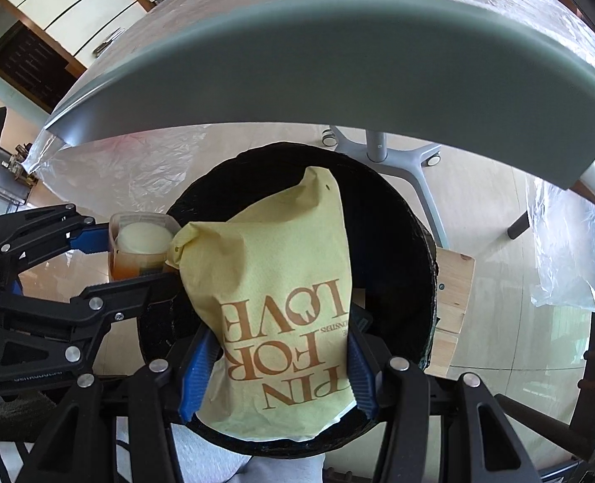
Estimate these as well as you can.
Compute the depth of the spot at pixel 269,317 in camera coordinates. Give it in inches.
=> about 3.4 in
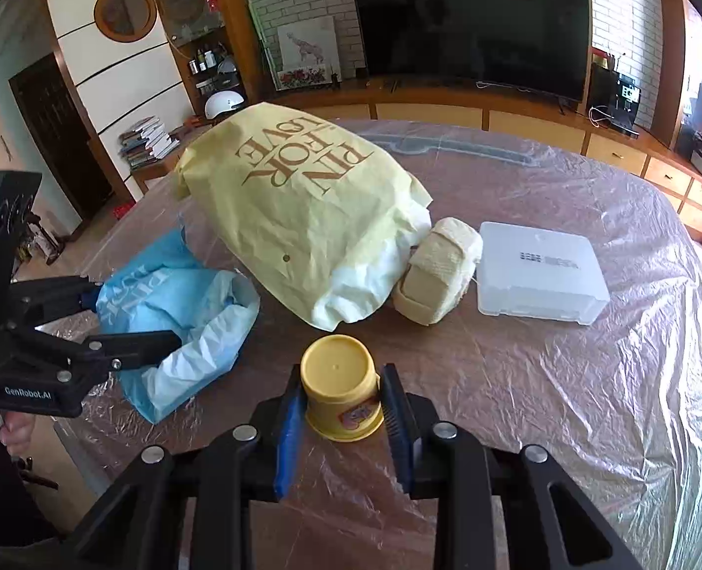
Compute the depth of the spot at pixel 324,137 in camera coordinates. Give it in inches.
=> about 5.5 in
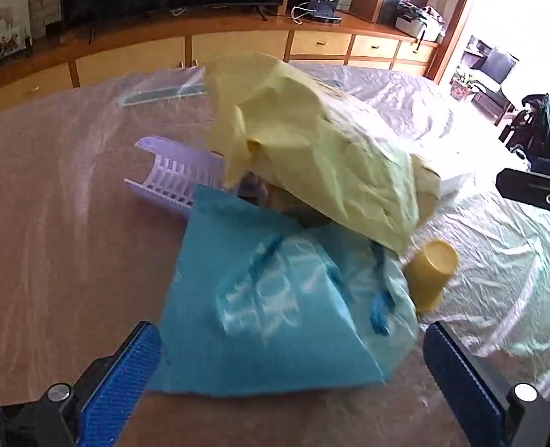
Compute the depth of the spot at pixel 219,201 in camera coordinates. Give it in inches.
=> about 6.6 in
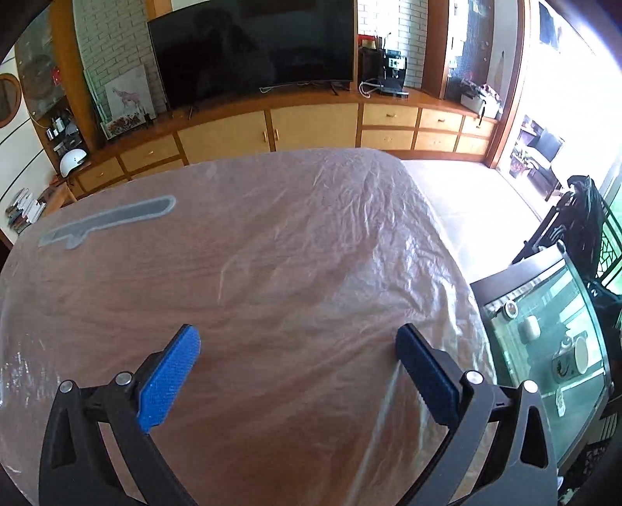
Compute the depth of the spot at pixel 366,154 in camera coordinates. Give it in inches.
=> about 8.3 in
